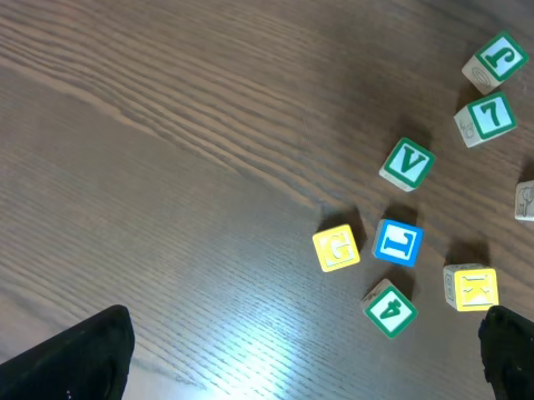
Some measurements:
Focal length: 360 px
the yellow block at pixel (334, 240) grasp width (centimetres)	3.0
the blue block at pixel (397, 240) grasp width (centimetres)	3.2
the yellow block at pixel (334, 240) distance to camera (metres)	0.276
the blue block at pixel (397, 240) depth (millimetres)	271
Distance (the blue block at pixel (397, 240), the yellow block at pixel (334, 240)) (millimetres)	47
